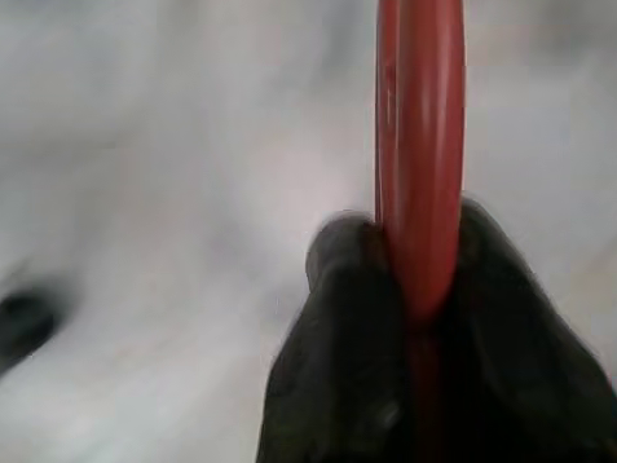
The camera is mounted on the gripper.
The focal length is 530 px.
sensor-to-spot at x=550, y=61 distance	824 mm.
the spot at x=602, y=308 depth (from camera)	810 mm.
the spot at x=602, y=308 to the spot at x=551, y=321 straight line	877 mm.
